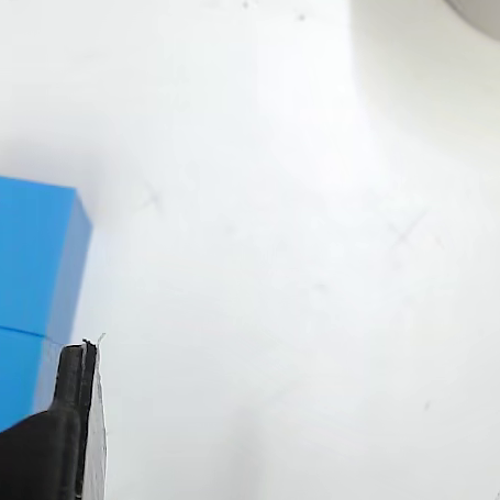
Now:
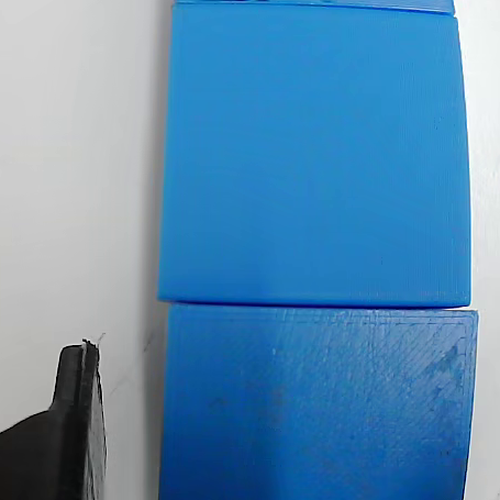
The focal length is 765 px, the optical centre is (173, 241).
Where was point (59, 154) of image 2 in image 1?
out of view
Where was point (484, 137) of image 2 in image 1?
[120, 391]
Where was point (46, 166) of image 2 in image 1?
out of view
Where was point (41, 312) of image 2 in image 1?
out of view
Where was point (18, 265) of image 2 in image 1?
out of view
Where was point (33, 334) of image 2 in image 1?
out of view
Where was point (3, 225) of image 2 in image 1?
out of view
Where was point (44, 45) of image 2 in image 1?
out of view
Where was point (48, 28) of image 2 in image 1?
out of view
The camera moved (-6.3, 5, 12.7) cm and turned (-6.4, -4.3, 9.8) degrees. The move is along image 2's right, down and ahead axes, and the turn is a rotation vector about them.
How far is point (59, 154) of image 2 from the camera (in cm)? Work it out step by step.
In image 1: out of view, so can't triangulate
Depth ≈ 16.9 cm
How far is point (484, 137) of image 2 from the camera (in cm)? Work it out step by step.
In image 1: (120, 391)
Lens distortion: too large to triangulate
Depth ≈ 16.0 cm
